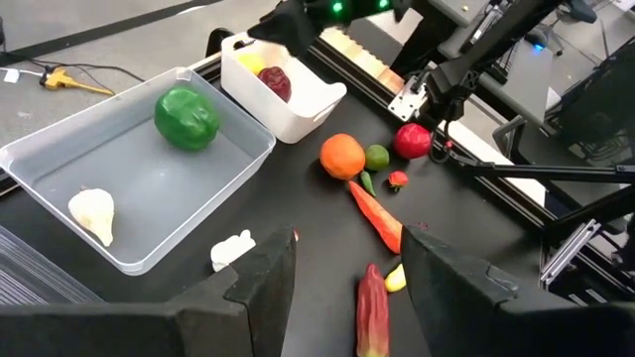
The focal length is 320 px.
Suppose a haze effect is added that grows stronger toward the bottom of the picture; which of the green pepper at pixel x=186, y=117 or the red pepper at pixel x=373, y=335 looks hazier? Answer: the red pepper
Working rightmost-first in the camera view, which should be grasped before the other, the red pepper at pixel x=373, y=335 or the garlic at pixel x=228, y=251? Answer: the red pepper
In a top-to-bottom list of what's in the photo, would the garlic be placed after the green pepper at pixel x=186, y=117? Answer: yes
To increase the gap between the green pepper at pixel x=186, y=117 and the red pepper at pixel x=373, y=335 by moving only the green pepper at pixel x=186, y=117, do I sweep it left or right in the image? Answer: left
